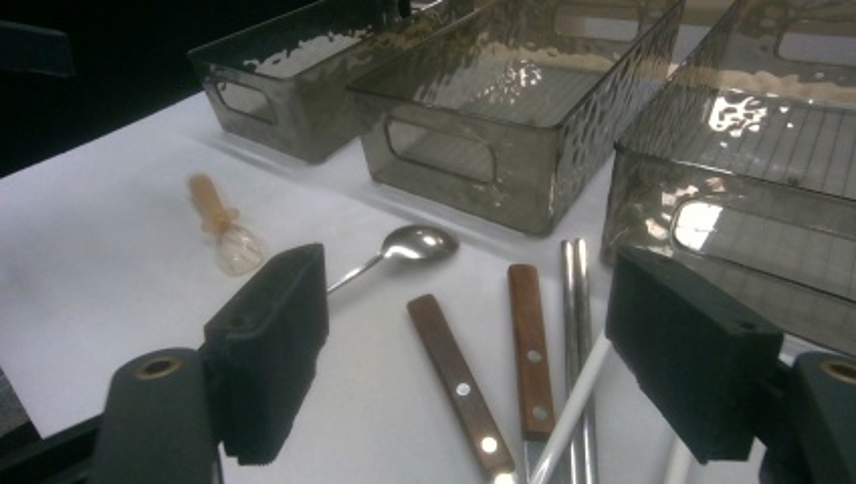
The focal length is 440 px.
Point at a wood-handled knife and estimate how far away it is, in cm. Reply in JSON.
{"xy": [489, 446], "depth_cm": 17.5}
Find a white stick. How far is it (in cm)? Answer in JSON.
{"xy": [558, 444], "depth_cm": 17.0}
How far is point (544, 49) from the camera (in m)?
0.460
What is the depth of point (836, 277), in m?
0.184
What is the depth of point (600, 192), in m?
0.300
